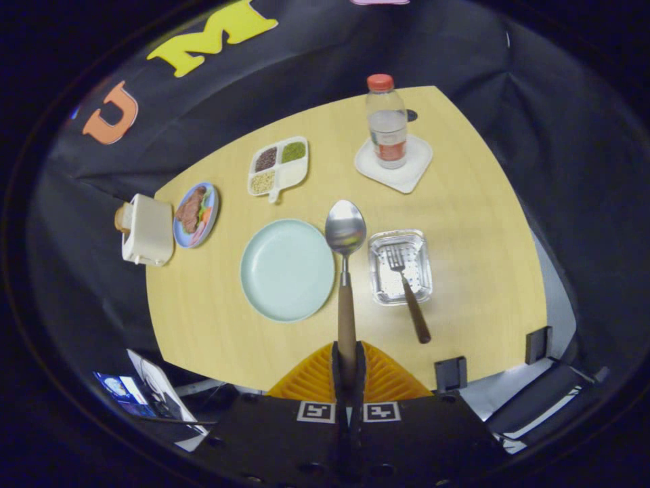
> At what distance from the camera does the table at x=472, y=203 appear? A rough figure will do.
Around 31 cm
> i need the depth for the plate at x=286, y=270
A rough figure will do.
Around 41 cm
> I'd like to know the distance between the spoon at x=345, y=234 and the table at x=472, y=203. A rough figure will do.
Around 28 cm
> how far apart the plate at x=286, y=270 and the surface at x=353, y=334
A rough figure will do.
Around 29 cm
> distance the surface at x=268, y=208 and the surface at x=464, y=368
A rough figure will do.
Around 52 cm
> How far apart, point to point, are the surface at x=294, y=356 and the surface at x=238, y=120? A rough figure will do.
Around 80 cm
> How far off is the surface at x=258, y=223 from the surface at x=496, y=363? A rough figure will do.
Around 57 cm
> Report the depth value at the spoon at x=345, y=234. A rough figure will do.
Around 18 cm
